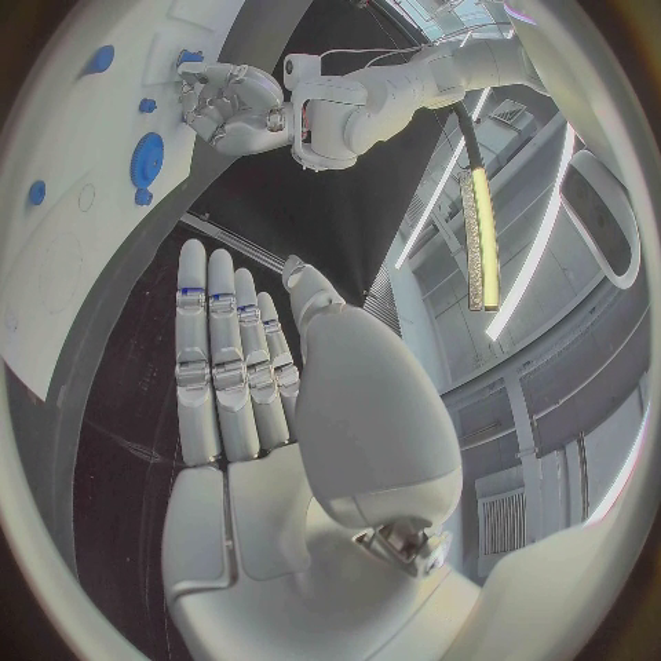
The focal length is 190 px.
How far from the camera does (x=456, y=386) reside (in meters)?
1.755

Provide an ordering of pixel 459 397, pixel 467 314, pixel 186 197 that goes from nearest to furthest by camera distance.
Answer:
pixel 186 197 < pixel 459 397 < pixel 467 314

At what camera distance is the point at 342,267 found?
52.43 inches

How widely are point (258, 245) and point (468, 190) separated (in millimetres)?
1019

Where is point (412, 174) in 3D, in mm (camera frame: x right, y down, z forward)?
(643, -917, 1090)

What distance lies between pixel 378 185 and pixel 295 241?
64.2cm

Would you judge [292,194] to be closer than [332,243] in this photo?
Yes

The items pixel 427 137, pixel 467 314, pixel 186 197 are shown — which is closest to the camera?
pixel 186 197

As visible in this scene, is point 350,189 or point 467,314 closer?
point 350,189

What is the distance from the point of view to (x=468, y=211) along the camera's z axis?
1.455 feet

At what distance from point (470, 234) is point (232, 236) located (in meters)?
1.059

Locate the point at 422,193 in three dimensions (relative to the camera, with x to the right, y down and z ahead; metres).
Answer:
(1.853, -2.089, 2.890)

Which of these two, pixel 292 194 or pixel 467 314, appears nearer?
pixel 292 194

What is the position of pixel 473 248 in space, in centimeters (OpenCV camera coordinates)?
(46.3, -20.5, 45.0)

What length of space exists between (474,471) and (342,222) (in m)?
2.701

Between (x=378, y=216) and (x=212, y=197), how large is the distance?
1076mm

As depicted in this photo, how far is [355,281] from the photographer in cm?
142.9

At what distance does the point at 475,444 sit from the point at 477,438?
0.073 m

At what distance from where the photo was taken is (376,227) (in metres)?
1.253

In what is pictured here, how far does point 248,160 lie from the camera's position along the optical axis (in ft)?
2.627

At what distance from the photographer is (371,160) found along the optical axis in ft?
3.205

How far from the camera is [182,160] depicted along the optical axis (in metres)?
0.226

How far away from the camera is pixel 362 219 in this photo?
118.9 centimetres
